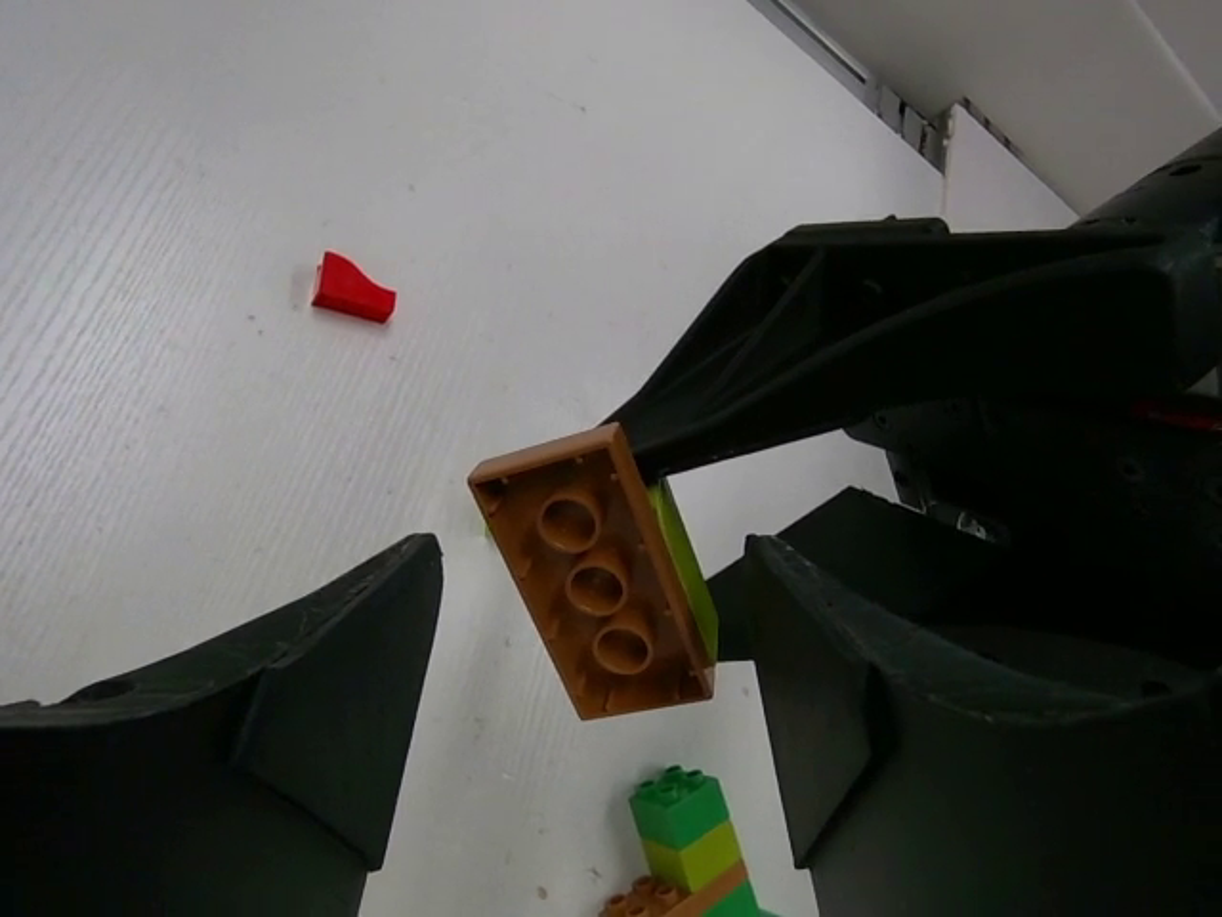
What's the minimum gripper opening that fits around the green brick at (676, 807)?
31 millimeters
Tell me the distance from the viewpoint to the green brick at (676, 807).
330 millimeters
Guess the length of the green brick at (676, 807).
44 millimeters
Looking at this photo, what's the depth of the orange-brown plastic brick at (566, 507)?
151 millimeters
